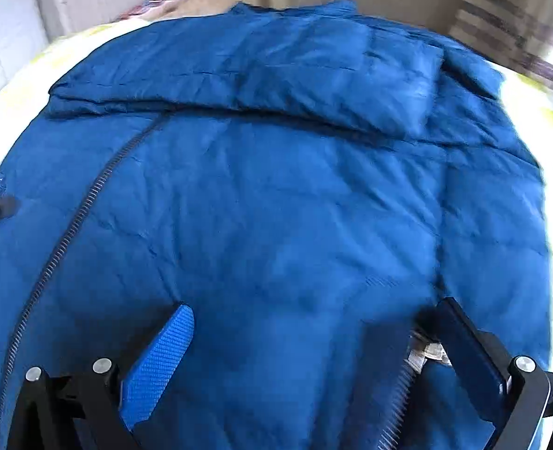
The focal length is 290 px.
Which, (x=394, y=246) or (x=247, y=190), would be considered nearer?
(x=394, y=246)

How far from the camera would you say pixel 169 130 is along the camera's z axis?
171mm

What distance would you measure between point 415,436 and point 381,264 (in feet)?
0.231

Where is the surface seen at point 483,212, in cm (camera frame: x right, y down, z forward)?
(9.6, -0.6, 11.0)

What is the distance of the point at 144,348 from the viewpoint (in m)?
0.078

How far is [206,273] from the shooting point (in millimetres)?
118

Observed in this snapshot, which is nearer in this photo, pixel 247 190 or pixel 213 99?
pixel 247 190

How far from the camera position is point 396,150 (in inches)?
5.42

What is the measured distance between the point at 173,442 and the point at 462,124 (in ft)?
0.715

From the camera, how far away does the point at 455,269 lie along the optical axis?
0.333ft

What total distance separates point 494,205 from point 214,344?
14.1 centimetres

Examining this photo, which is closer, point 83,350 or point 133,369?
point 133,369

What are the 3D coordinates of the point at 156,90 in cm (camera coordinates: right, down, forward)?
(-9.1, -9.7, 18.2)

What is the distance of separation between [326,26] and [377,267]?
0.176m

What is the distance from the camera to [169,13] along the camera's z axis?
0.766m

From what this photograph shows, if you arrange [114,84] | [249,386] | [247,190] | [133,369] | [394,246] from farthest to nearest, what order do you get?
1. [114,84]
2. [247,190]
3. [394,246]
4. [249,386]
5. [133,369]

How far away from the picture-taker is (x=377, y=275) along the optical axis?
10.7cm

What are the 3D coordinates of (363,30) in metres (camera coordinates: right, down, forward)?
(0.060, -0.146, 0.172)

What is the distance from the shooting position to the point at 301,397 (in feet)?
0.287

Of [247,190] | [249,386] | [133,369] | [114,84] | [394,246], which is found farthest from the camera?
[114,84]

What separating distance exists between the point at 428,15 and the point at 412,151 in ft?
3.353

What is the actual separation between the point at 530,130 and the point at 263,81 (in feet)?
0.833

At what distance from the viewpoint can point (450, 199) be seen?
119 mm
